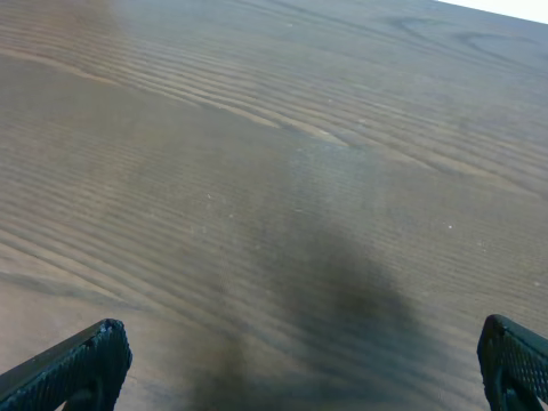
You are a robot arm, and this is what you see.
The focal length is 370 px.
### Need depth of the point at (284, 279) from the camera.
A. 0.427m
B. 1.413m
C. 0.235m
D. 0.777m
C

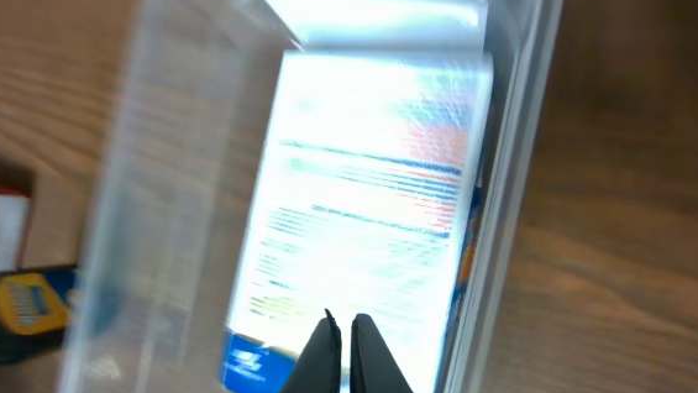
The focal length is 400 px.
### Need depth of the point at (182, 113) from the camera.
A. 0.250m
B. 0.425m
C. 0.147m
A

